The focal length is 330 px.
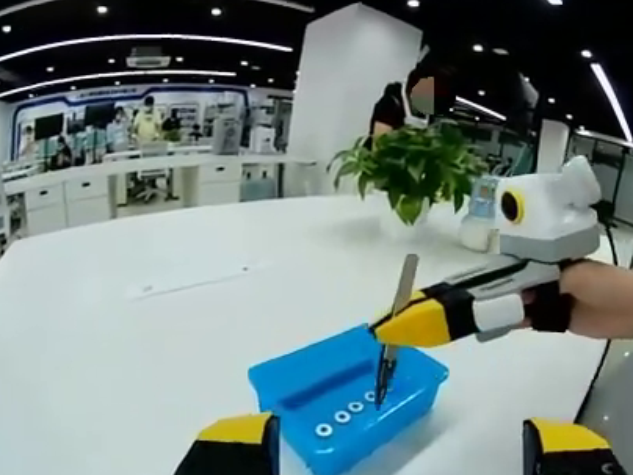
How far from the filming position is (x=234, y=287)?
572mm

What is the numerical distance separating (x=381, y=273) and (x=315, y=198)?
0.73 m

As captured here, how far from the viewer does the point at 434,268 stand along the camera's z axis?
0.69 metres

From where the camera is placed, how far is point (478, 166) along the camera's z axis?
0.81 meters

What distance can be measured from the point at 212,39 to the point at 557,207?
545.3 cm

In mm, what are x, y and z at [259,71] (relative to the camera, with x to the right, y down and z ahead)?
(-1232, -3047, 5577)

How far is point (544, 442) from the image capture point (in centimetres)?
6.5

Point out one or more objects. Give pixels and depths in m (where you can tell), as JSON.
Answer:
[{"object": "washers", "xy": [342, 419], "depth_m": 0.293}, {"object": "potted plant", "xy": [412, 166], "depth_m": 0.732}, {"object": "tweezers", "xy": [401, 287]}]

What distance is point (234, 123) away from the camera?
3.34 metres

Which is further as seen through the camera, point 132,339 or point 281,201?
point 281,201

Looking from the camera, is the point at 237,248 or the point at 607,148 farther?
the point at 607,148

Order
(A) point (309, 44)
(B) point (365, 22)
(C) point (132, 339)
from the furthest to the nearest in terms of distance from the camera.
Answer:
(A) point (309, 44), (B) point (365, 22), (C) point (132, 339)

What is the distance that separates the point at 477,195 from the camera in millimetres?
800

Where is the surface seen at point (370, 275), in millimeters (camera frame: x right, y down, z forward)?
(108, 75, 651)

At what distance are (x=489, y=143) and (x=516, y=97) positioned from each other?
10.994 ft

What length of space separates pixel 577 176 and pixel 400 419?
0.26 metres

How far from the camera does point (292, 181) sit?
12.889ft

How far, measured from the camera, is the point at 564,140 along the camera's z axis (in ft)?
14.57
